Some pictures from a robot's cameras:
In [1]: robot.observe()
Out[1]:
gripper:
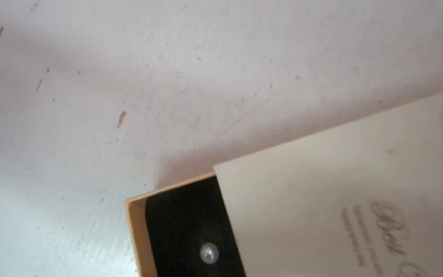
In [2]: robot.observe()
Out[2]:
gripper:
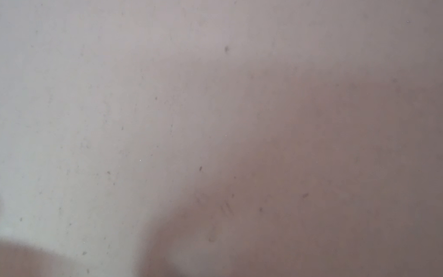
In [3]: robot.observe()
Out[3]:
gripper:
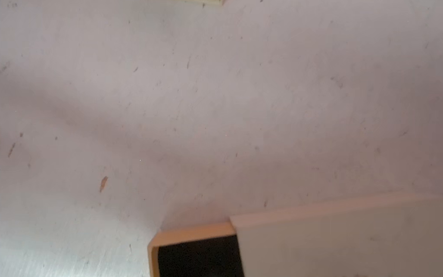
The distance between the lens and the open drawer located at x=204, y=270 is 5.9 inches.
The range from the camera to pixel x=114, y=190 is 6.8 inches.
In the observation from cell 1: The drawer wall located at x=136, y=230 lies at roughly 5.1 inches from the camera.
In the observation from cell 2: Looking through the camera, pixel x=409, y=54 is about 4.0 inches away.
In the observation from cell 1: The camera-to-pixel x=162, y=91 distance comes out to 6.5 inches.
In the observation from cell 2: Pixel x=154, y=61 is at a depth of 4.4 inches.
